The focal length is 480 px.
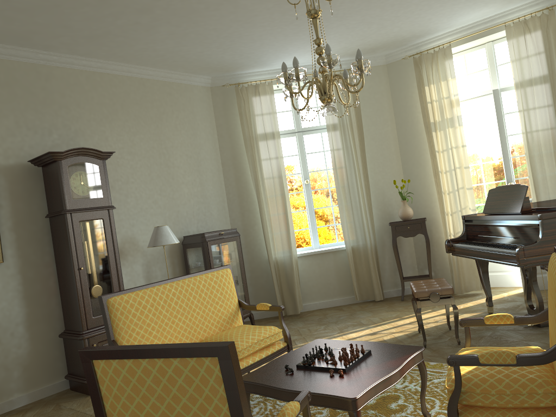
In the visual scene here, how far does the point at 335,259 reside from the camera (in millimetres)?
7195

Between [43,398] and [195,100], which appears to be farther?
[195,100]

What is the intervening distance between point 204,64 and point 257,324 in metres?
3.62

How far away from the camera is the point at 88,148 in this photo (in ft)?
16.2

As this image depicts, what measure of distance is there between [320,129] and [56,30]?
404 centimetres

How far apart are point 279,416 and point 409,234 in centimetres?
529

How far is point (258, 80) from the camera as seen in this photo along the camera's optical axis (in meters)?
6.99

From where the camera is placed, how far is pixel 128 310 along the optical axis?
3592 mm

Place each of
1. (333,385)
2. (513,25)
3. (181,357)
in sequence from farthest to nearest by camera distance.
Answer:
(513,25), (333,385), (181,357)

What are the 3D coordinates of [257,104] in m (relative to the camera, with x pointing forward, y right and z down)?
(7.00, -0.30, -1.51)

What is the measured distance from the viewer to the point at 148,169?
6.14 metres

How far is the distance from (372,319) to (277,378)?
3.34m

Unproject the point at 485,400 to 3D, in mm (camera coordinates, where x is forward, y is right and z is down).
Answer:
(2283, 985, 912)

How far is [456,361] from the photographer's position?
7.46ft

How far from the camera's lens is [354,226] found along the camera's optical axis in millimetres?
7062

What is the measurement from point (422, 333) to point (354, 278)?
2433mm

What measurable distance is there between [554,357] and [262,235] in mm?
5221

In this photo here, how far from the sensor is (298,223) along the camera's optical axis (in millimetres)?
7486

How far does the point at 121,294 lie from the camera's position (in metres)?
3.63

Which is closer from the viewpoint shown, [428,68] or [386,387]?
[386,387]

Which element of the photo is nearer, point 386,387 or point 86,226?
point 386,387

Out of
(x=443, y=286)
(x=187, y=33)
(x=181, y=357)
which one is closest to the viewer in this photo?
(x=181, y=357)

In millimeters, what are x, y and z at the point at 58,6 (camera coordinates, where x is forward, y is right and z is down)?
(4274, -1945, -1795)
